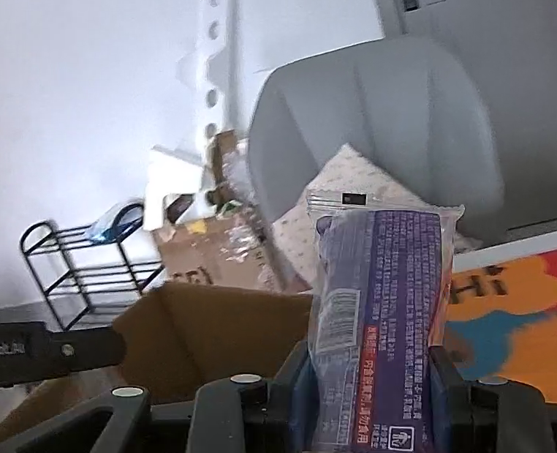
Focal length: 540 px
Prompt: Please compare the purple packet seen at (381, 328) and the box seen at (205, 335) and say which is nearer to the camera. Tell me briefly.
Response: The purple packet, it seems.

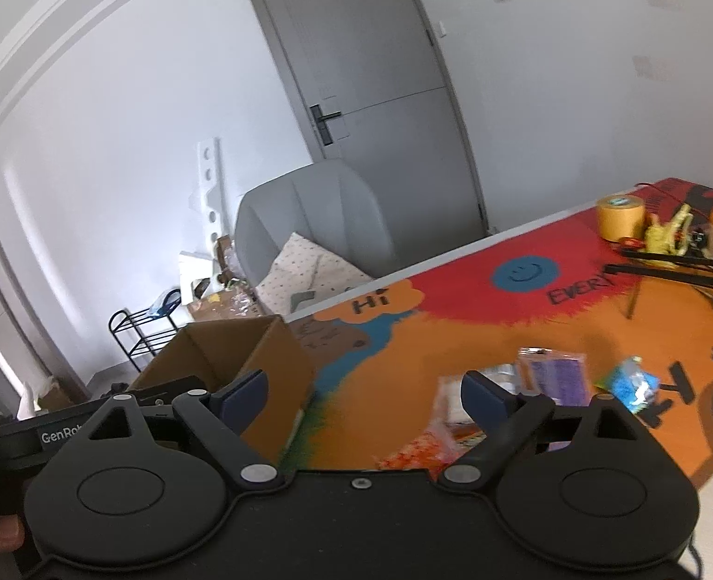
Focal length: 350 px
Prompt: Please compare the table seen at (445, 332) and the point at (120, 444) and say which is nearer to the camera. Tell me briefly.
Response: The point at (120, 444), it seems.

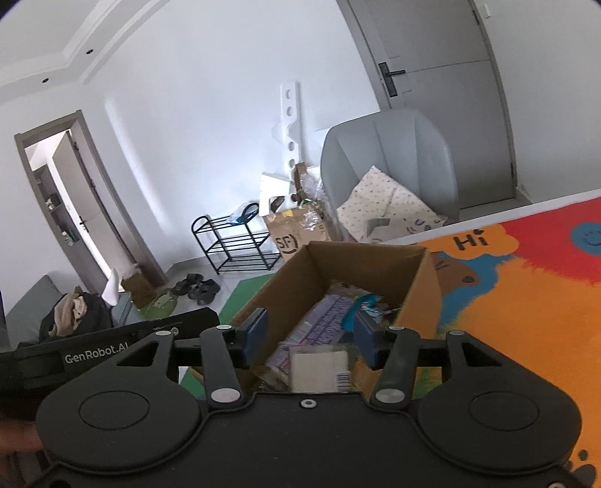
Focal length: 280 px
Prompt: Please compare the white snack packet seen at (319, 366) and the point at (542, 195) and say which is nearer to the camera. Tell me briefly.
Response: The white snack packet seen at (319, 366), it seems.

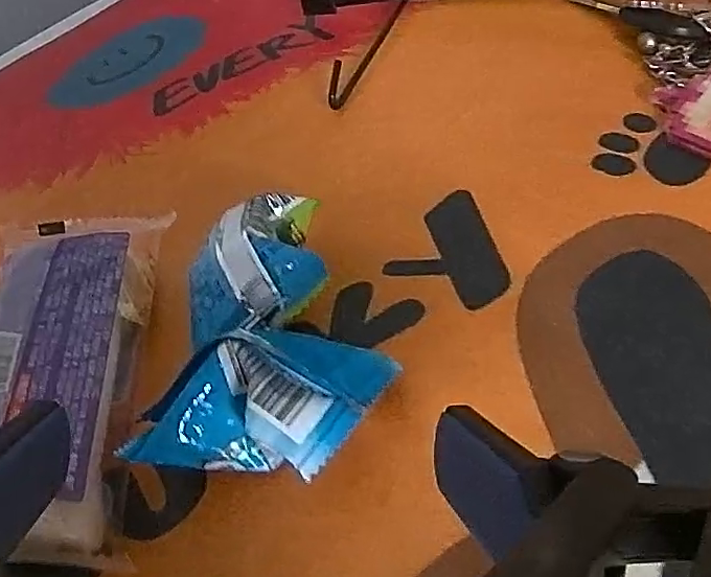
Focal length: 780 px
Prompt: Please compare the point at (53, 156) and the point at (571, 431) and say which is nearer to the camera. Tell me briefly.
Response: The point at (571, 431), it seems.

